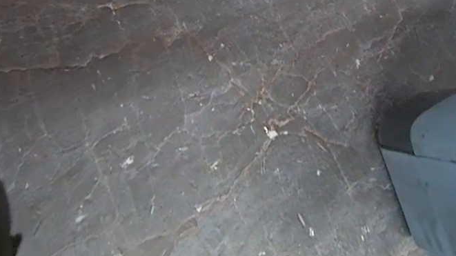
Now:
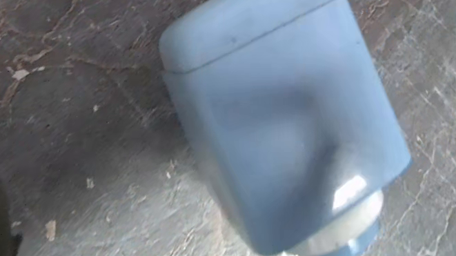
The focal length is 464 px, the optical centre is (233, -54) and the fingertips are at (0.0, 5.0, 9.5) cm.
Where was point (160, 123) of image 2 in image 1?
[358, 195]
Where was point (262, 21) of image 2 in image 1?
out of view
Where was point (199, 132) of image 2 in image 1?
out of view
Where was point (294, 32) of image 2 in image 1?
out of view
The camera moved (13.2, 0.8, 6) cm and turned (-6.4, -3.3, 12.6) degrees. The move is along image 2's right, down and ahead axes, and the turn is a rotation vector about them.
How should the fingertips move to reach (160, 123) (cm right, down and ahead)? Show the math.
Same point in image 1: (358, 195)
Lens distortion: small
With the camera's turn undone = (358, 195) rotated by (6.4, 3.3, -12.6) degrees = (425, 102)
Disparity in x = 425 − 160 = 265 px
Pixels from centre = 425 − 233 = 192 px
Depth = (focal length × move right − pixels from centre × move ahead) ÷ disparity = (464 × 13.2 − 192 × 6) ÷ 265 = (6124.8 − 1152) ÷ 265 = 4972.8 ÷ 265 = 18.8 cm
Right of the camera ≈ -3.0 cm
Down from the camera ≈ 6.8 cm
From the fingertips = (right, down, depth) − fingertips = (-3.0, 6.8, 18.8) − (0.0, 5.0, 9.5) = (-3.0, 1.8, 9.3) cm
Would closing now pinch that exact spot? no
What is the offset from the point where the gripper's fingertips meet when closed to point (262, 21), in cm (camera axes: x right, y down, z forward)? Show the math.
Same point in image 1: out of view, so can't triangulate
Estimated depth ≈ 12.7 cm
Right of the camera ≈ 0.8 cm
Down from the camera ≈ 1.9 cm
From the fingertips = (right, down, depth) − fingertips = (0.8, 1.9, 12.7) − (0.0, 5.0, 9.5) = (0.8, -3.1, 3.2) cm
Would closing now pinch that exact spot? no
